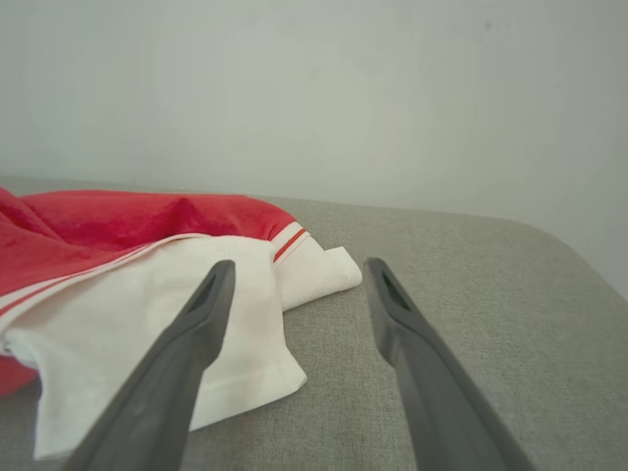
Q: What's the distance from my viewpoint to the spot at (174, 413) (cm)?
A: 6.3 centimetres
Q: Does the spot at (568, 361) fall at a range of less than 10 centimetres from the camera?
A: no
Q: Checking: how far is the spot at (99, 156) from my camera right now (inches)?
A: 19.8 inches
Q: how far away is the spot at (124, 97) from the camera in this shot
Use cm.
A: 45.2 centimetres
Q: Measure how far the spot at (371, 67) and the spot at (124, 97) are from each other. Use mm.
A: 352 millimetres
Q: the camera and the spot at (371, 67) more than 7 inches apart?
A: yes
